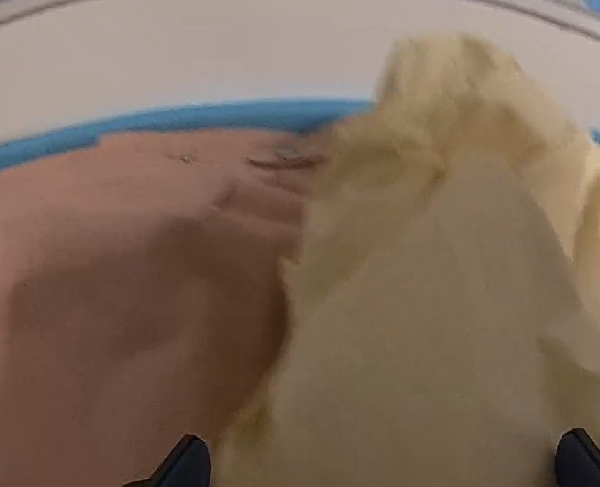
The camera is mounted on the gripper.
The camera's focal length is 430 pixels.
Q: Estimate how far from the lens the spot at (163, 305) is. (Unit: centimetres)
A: Its depth is about 15.9 cm.
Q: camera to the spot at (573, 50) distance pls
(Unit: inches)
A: About 11.0 in.
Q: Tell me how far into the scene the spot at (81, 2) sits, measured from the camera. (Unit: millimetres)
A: It's about 224 mm away.
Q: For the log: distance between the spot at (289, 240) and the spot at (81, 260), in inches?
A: 3.7 in
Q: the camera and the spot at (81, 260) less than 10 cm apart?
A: no
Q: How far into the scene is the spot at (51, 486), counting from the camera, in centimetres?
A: 11.3 cm, roughly.
